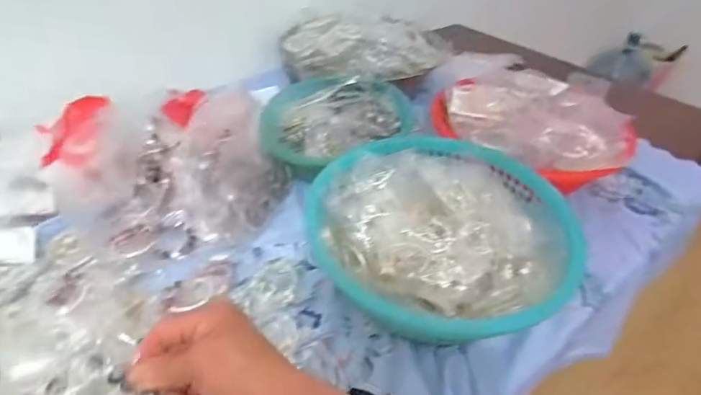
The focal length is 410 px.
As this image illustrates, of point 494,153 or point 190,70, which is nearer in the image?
point 494,153

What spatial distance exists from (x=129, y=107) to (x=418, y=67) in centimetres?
74.3

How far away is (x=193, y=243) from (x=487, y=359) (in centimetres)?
40.0

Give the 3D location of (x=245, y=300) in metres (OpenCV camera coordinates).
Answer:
(-0.124, 0.121, 0.488)

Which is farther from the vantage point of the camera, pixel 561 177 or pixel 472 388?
pixel 561 177

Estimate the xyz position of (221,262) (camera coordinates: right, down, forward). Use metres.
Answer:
(-0.171, 0.086, 0.547)

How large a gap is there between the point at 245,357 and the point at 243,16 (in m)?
1.144

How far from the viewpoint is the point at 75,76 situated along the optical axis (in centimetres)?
93.5

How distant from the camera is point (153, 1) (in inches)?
40.82

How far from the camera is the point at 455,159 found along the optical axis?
0.574m

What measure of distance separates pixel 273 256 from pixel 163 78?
0.774m

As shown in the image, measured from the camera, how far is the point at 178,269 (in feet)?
1.749

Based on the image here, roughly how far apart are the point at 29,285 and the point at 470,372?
0.504 metres

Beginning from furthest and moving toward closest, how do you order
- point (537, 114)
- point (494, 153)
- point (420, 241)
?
point (537, 114), point (494, 153), point (420, 241)

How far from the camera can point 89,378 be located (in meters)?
0.268

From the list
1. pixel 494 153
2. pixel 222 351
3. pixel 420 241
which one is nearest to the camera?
pixel 222 351

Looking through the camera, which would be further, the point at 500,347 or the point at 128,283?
the point at 128,283

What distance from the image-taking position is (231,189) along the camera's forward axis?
1.859 ft

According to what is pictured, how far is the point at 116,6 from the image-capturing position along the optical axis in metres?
0.977

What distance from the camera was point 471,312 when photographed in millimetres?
414

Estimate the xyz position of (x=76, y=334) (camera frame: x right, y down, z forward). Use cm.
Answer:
(-26.6, 13.3, 40.2)

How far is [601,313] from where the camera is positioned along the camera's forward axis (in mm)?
509

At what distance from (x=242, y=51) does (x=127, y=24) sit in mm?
301
